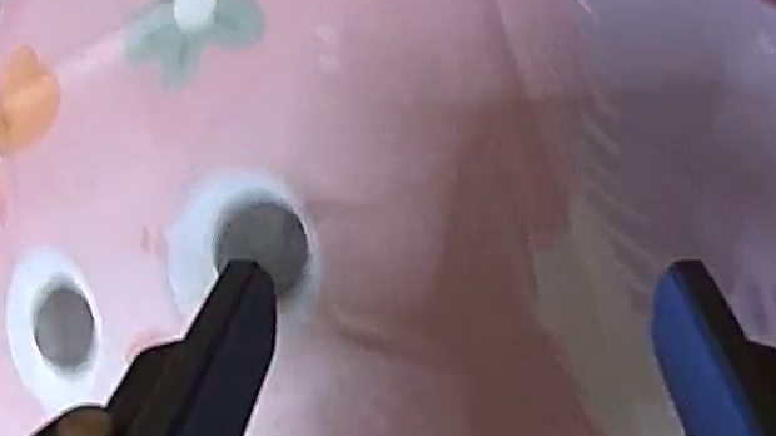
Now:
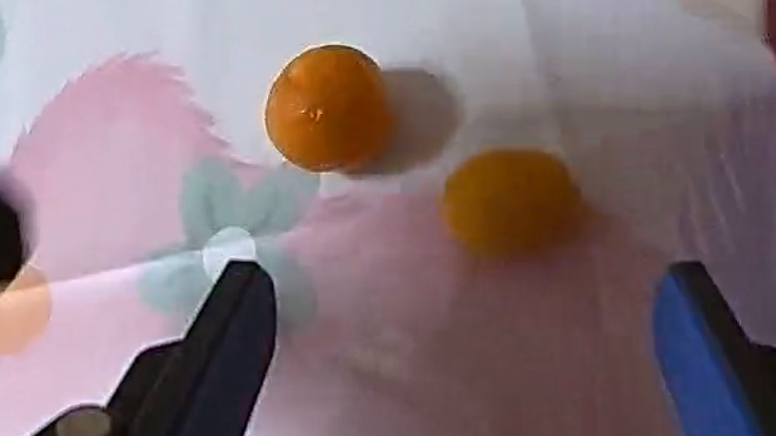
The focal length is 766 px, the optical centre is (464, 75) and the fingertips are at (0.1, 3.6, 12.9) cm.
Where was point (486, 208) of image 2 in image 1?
out of view
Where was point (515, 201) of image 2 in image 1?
out of view
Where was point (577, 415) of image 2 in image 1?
[477, 69]
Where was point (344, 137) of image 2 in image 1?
out of view
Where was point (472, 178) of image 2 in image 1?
out of view
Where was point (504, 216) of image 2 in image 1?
out of view
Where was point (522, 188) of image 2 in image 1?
out of view
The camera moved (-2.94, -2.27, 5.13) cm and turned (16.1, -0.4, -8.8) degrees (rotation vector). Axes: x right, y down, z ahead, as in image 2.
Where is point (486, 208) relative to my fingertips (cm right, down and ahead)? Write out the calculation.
Match in image 1: out of view, so can't triangulate
Estimated depth ≈ 20.3 cm
Right of the camera = (x - centre x) * depth / focal length = (486 - 464) * 20.3 / 766 = 0.6 cm
Down from the camera = (y - centre y) * depth / focal length = (208 - 75) * 20.3 / 766 = 3.5 cm
From the fingertips = (right, down, depth) - fingertips = (0.6, 3.5, 20.3) - (0.1, 3.6, 12.9) = (0.5, -0.1, 7.4) cm
Between the fingers? no
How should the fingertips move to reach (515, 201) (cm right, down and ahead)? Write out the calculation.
Match in image 1: out of view, so can't triangulate
Estimated depth ≈ 20.3 cm
Right of the camera = (x - centre x) * depth / focal length = (515 - 464) * 20.3 / 766 = 1.4 cm
Down from the camera = (y - centre y) * depth / focal length = (201 - 75) * 20.3 / 766 = 3.3 cm
From the fingertips = (right, down, depth) - fingertips = (1.4, 3.3, 20.3) - (0.1, 3.6, 12.9) = (1.3, -0.3, 7.4) cm
Between the fingers? no
